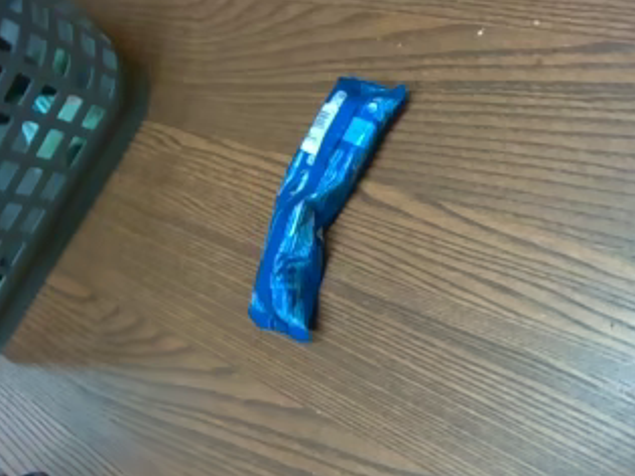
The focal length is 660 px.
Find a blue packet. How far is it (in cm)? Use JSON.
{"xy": [361, 105], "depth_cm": 44.0}
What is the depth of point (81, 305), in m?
0.60
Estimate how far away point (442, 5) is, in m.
0.45
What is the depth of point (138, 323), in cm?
55.5
